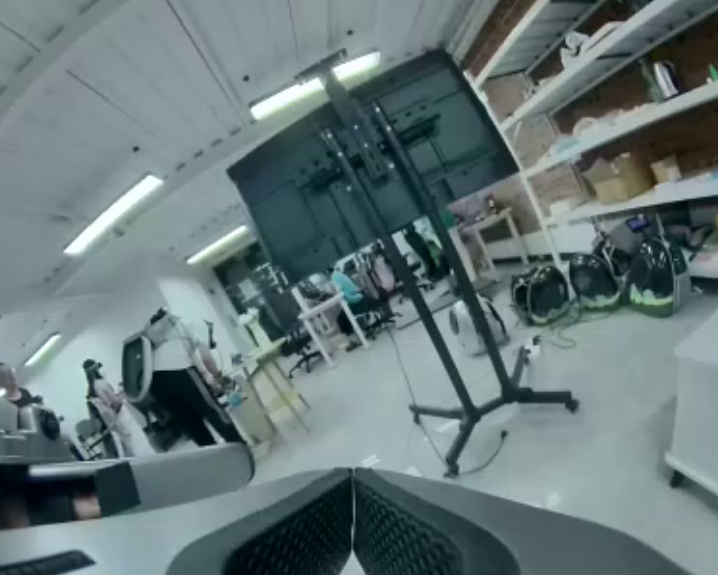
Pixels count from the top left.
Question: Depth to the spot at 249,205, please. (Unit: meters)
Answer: 1.376 m

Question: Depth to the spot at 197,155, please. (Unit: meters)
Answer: 2.912 m

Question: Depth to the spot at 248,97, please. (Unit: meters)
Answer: 2.521 m

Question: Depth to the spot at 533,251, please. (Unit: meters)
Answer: 3.377 m

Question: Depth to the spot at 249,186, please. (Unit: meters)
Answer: 1.370 m

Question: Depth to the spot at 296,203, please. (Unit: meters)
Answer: 1.326 m

